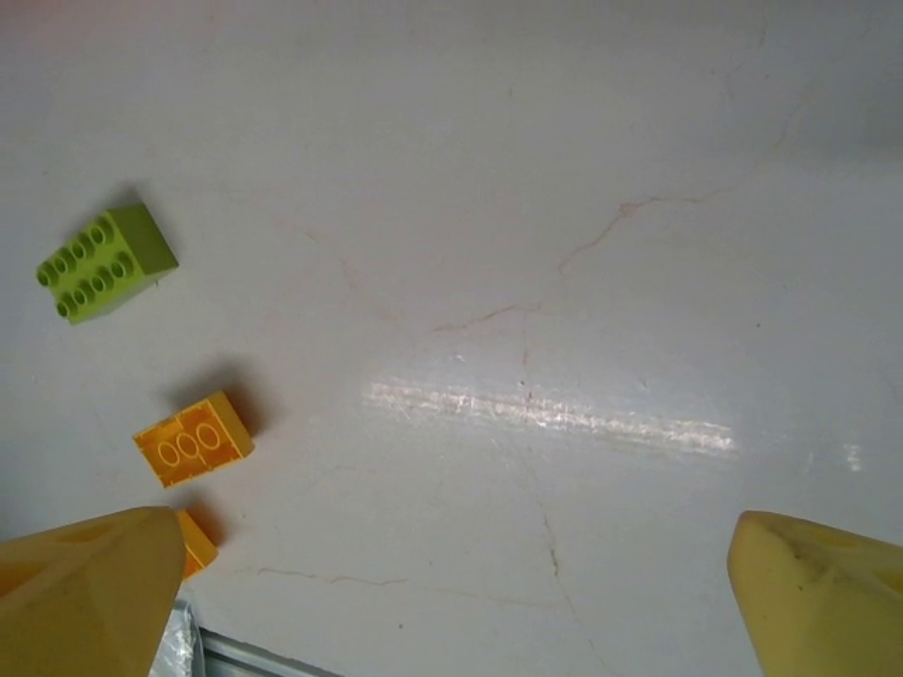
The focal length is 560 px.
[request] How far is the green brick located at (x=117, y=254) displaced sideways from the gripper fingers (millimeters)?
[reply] Lining my fingers up with the green brick located at (x=117, y=254) takes a sideways move of 145 millimeters to the left.
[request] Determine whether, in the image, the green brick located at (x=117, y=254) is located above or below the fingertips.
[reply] The green brick located at (x=117, y=254) appears above the fingertips in the image.
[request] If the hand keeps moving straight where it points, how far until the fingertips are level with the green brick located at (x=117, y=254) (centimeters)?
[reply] The forward offset of the green brick located at (x=117, y=254) from the gripper's fingertips along the approach axis is 15.7 centimeters.
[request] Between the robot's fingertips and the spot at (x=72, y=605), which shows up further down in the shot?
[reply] In the shot, the spot at (x=72, y=605) appears further down.
